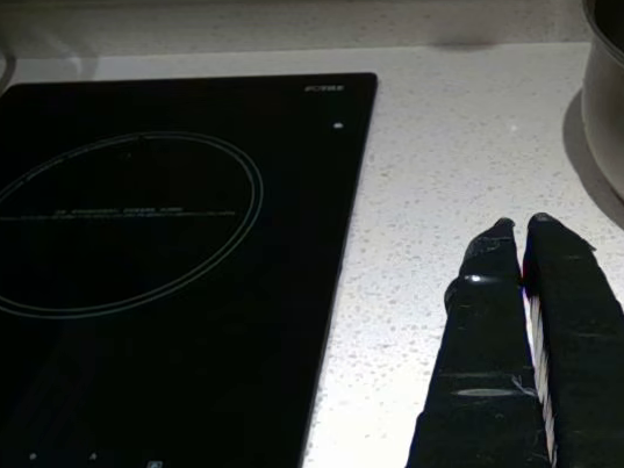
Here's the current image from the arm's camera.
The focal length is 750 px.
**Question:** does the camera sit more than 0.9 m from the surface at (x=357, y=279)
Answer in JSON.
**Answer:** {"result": false}

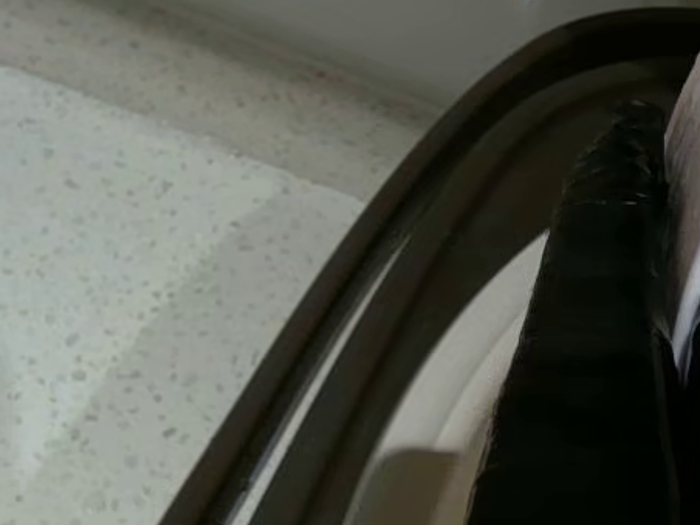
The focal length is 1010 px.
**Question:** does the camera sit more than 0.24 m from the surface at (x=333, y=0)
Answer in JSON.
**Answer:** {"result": true}

